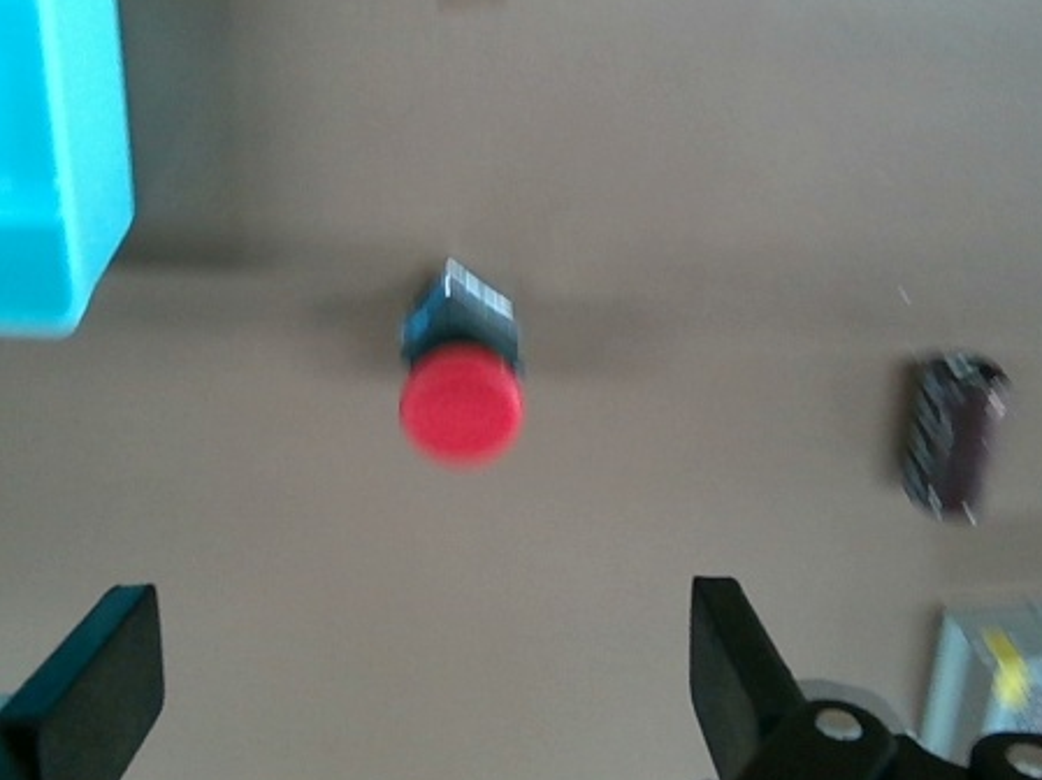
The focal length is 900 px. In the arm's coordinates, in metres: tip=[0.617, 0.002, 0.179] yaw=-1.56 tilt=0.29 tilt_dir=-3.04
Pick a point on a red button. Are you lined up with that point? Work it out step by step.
Red button: pixel (462, 393)
Going straight down, the gripper lands at: (443, 247)
Offset right in the picture ≈ 0.006 m
Offset up in the picture ≈ -0.020 m
Picture right, in the arm's axes = (cos(yaw), sin(yaw)) = (cos(-1.56), sin(-1.56)) = (0.011, -1.000)
Picture up, in the arm's axes = (-sin(yaw), cos(yaw)) = (1.000, 0.011)
Move = offset right × picture right + offset up × picture up = 0.006 × (0.011, -1.000) + (-0.020) × (1.000, 0.011) = (-0.020, -0.006) m
New position = tip + move = (0.617, 0.002) + (-0.020, -0.006) = (0.597, -0.004) m
Distance to move = √((-0.020)² + (-0.006)²) = 0.021 m
Lined up (within 0.02 m)? 0.021 ≥ 0.02, so no
